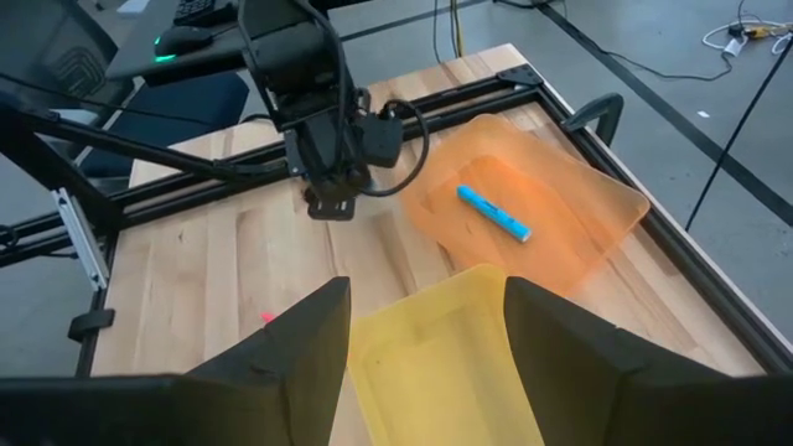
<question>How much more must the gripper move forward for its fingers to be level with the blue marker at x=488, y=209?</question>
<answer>Depth-wise, along the approach, the blue marker at x=488, y=209 lies in front of the fingers by 41.2 cm.</answer>
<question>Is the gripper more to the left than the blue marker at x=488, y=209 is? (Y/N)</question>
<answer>Y</answer>
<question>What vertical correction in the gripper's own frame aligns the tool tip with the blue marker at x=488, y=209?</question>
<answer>The up/down move of the end effector in its own frame that lines it up with the blue marker at x=488, y=209 is 11.3 cm down.</answer>
